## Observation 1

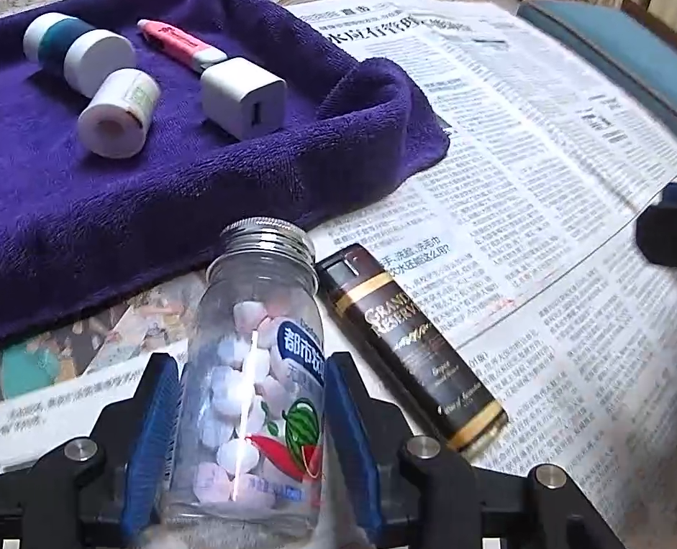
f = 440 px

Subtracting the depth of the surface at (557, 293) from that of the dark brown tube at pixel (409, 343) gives -0.037 metres.
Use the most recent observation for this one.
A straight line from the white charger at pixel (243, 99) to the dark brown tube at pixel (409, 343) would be 0.112 metres long.
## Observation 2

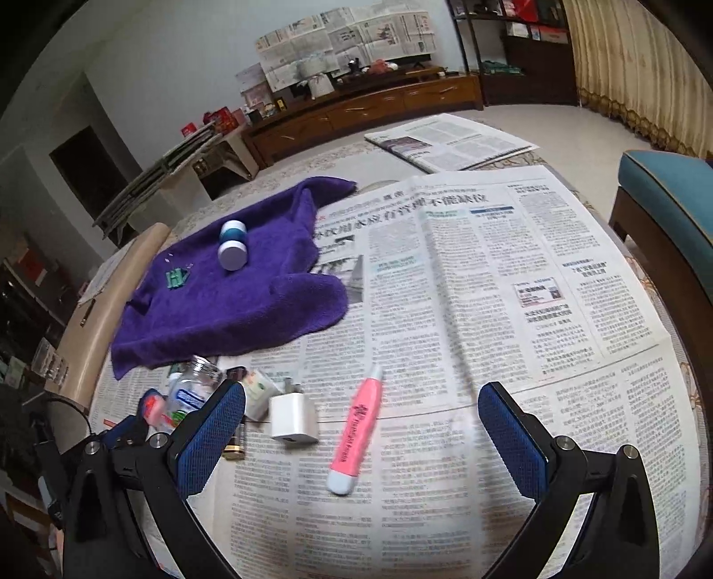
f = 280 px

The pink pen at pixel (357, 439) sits 0.152 metres from the camera.
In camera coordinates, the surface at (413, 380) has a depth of 0.175 metres.
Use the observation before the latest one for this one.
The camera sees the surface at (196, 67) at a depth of 0.209 metres.
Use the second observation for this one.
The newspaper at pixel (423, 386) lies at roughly 0.171 metres from the camera.
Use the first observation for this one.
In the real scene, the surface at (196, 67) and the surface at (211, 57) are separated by 0.010 metres, point to point.
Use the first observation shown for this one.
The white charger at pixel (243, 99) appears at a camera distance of 0.163 metres.
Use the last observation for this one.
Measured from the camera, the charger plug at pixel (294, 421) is 0.155 metres away.
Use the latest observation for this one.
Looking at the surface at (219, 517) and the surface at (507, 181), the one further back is the surface at (507, 181).
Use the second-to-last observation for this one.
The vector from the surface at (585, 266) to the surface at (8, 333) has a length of 0.230 metres.
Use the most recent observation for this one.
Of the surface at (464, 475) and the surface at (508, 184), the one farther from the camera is the surface at (508, 184).
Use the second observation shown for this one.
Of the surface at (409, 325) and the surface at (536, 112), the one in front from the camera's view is the surface at (409, 325).
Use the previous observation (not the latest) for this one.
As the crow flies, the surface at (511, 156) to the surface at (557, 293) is 0.086 metres.
